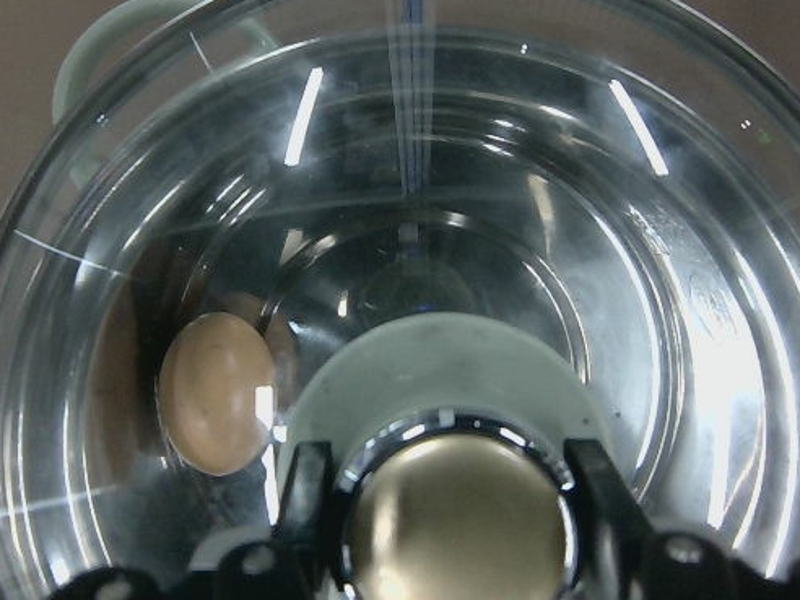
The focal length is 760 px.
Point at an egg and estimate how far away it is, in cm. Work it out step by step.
Position in the image: (215, 389)
Edge pixels: (215, 313), (215, 475)
Size in pixels = 475 − 313 = 162 px
Real size ≈ 5.7 cm
Depth = focal length × real size ÷ size in pixels = 760 × 5.7 ÷ 162 = 26.7 cm
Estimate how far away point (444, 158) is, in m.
0.262
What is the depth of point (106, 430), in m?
0.224
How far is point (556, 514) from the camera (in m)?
0.135
